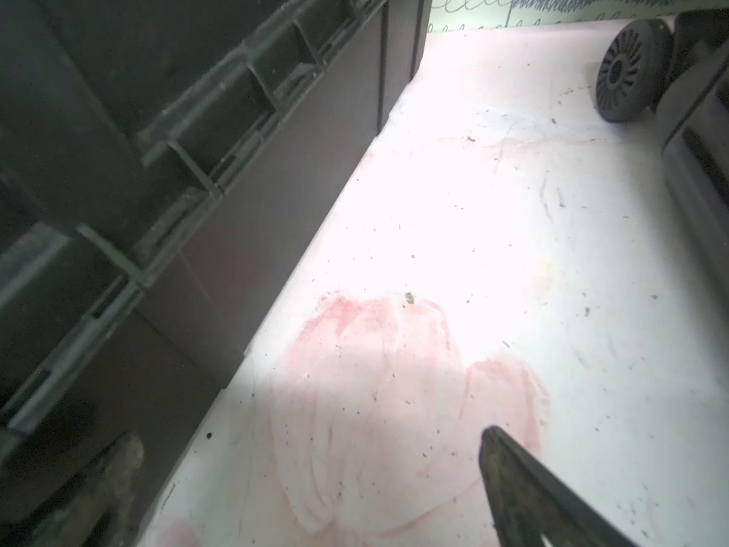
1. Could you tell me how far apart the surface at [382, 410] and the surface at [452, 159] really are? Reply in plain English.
The distance is about 0.162 meters.
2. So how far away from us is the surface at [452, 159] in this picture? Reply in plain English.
It's 0.237 meters away.
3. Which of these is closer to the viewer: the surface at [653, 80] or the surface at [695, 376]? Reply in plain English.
The surface at [695, 376] is nearer the lens.
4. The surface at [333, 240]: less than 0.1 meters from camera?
No.
